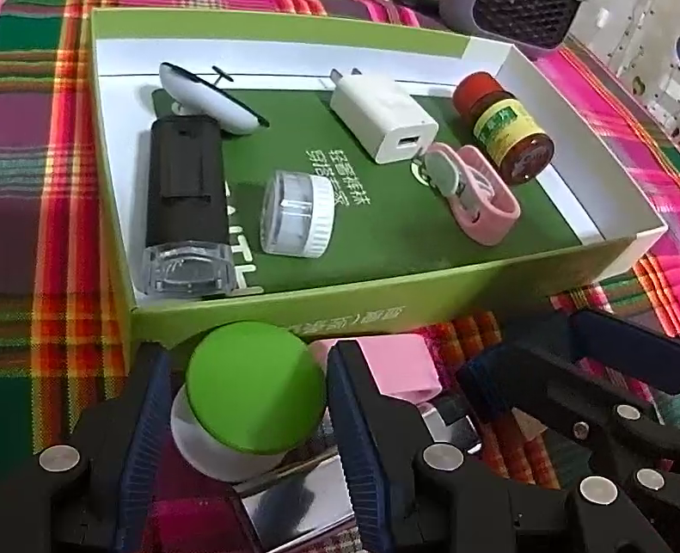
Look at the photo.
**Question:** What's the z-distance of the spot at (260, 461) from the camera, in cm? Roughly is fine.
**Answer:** Around 12 cm

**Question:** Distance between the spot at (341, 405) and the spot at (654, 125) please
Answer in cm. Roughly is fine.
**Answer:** Around 45 cm

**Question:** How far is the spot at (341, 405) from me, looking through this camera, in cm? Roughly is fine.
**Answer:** Around 11 cm

